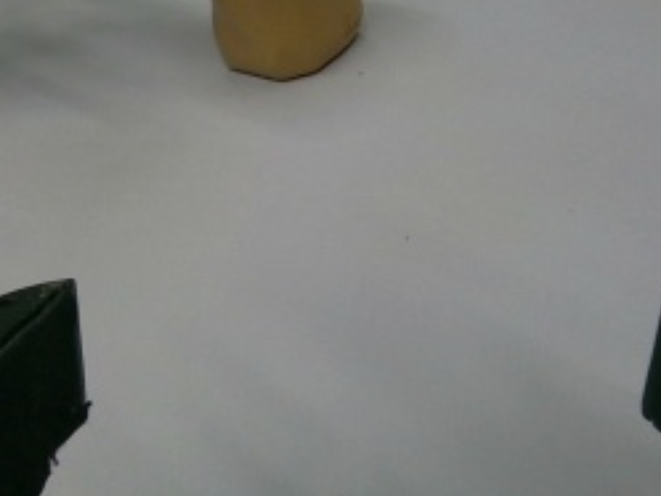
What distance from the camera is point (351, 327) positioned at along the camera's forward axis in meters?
0.190

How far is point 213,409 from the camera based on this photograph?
6.90 inches

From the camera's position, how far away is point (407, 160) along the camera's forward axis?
248 mm

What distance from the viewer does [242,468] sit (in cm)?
16.1

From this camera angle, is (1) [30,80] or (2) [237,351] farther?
(1) [30,80]

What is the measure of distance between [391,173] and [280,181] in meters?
0.048

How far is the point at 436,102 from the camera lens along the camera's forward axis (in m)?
0.276

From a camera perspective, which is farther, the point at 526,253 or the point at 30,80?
the point at 30,80

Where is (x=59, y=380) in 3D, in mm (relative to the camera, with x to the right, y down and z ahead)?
(-39, 19, 82)

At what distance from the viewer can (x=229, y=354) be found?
0.189 m

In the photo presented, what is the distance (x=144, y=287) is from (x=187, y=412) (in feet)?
0.197

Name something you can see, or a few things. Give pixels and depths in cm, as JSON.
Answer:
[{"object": "holder", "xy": [280, 3], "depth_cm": 27.9}]

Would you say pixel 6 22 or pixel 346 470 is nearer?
pixel 346 470

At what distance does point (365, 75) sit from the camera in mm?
302

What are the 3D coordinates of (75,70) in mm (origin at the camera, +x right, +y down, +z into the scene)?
(-162, -113, 359)

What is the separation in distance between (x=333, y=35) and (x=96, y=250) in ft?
0.544

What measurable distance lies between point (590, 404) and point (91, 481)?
14.3cm

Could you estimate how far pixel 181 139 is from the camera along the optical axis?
0.933 feet
